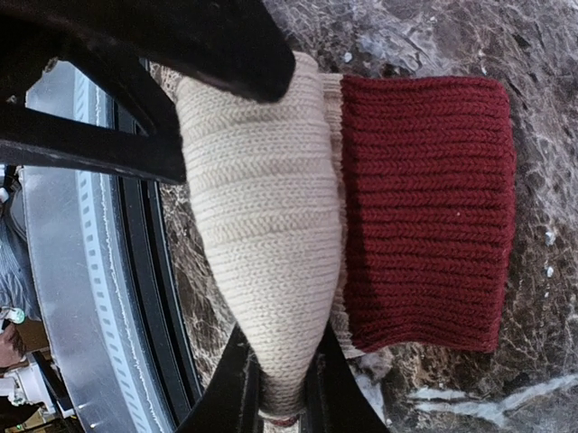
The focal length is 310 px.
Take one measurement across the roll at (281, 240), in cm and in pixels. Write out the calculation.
Physical size: about 3.2 cm
Endpoints: (205, 252), (342, 231)
Size in the image = sqrt((342 - 205)^2 + (252 - 231)^2) = 139 px
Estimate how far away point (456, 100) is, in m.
0.06
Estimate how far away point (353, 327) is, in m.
0.08
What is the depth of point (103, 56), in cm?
6.8
